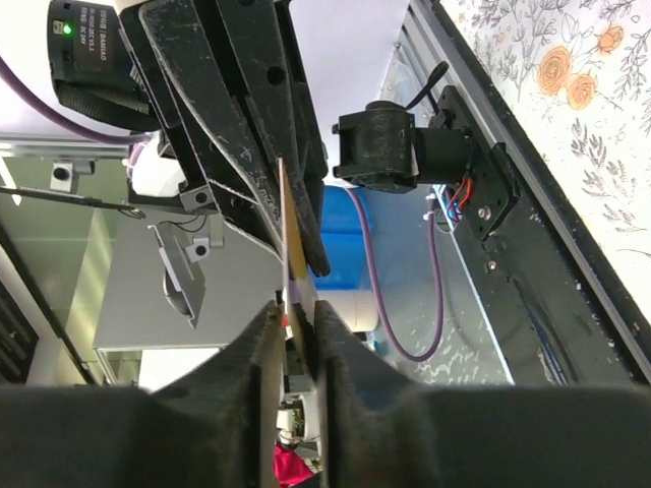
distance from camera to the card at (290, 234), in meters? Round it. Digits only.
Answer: 0.13
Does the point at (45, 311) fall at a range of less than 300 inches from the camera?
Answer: yes
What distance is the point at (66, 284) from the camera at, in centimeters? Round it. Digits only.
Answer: 365
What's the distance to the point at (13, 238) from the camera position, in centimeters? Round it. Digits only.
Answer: 321
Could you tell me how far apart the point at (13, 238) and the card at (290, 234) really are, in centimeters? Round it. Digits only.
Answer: 389
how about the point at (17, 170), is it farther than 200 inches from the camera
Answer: no
